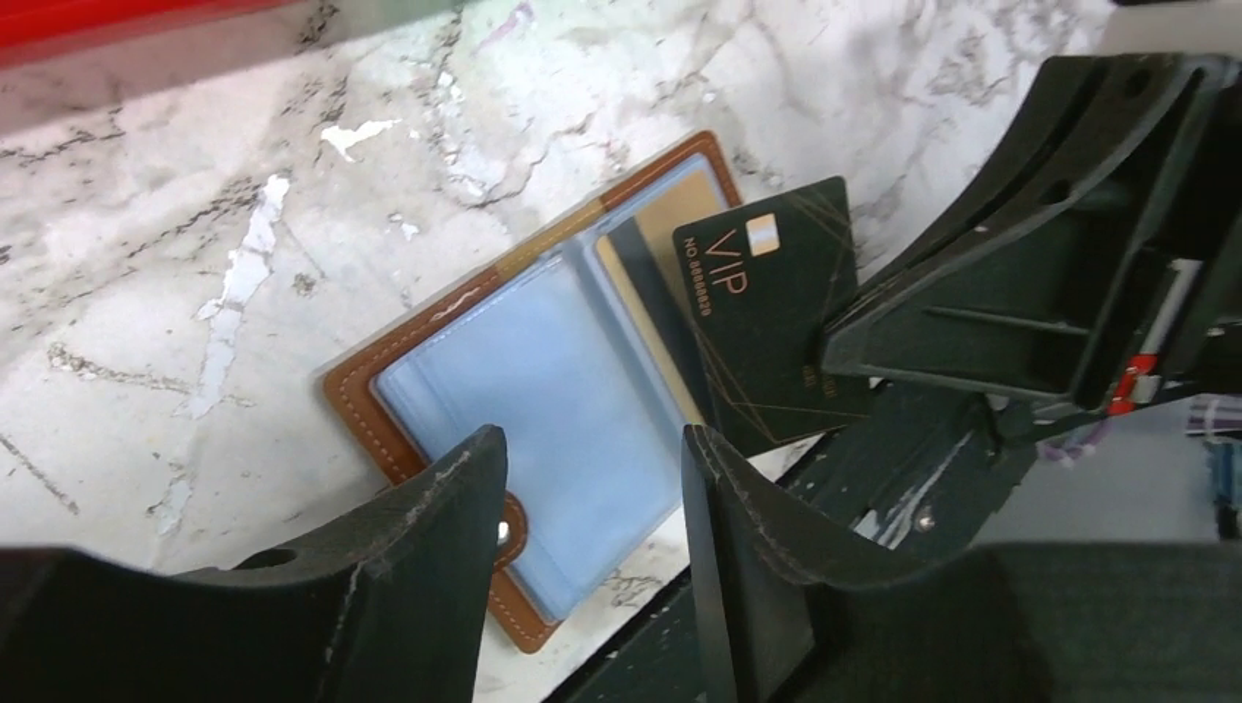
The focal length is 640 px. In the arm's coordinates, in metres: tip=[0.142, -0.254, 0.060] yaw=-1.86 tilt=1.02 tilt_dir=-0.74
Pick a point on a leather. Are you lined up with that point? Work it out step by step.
Leather: at (399, 457)
Spot straight below the gripper: (522, 425)
Error right in the image ≈ -0.032 m
Error up in the image ≈ -0.007 m
Image right, in the arm's axes = (cos(yaw), sin(yaw)) = (cos(-1.86), sin(-1.86)) = (-0.285, -0.958)
Image up, in the arm's axes = (-sin(yaw), cos(yaw)) = (0.958, -0.285)
Move = error right * image right + error up * image up = -0.032 * (-0.285, -0.958) + (-0.007) * (0.958, -0.285) = (0.002, 0.033) m
New position = tip + move = (0.142, -0.254) + (0.002, 0.033) = (0.144, -0.221) m
Length of the move = sqrt(0.002^2 + 0.033^2) = 0.033 m
Lined up (within 0.02 m)? 0.033 >= 0.02, so no
